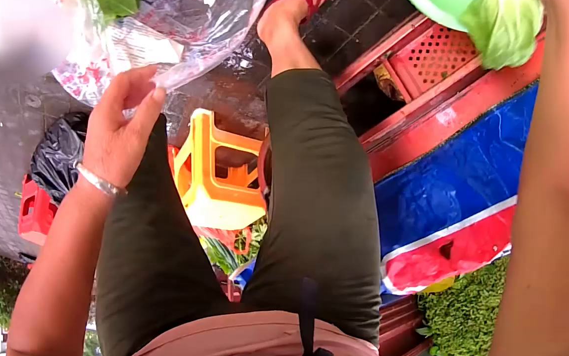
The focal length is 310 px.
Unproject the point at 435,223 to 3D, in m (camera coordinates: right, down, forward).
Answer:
(0.279, 0.088, 0.511)

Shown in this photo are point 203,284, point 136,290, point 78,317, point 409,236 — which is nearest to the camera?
point 78,317

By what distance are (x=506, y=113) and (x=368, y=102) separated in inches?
19.06

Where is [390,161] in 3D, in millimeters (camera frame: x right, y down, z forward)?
(220, -31, 606)

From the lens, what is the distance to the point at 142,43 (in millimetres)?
519

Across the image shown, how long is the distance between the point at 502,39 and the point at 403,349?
103.9 cm

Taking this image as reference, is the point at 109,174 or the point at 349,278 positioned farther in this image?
the point at 349,278

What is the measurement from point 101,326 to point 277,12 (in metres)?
0.639

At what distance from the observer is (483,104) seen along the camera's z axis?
0.467 meters

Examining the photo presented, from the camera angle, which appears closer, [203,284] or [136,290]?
[136,290]

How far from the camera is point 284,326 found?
0.979 feet

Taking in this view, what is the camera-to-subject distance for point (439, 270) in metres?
0.492

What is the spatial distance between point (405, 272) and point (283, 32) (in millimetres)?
524

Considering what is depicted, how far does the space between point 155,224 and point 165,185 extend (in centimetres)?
7.8

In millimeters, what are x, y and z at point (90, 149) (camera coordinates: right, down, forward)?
(-176, -23, 237)

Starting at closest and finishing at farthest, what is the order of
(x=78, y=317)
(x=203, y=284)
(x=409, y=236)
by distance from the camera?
(x=78, y=317) → (x=203, y=284) → (x=409, y=236)

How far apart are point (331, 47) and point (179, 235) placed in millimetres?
613

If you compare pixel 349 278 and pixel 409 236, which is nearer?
pixel 349 278

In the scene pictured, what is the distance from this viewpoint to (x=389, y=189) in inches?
22.73

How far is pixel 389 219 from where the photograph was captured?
571 millimetres

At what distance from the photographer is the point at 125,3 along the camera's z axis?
1.520 ft

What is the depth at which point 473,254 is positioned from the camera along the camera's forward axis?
460 mm

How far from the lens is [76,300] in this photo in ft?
0.725
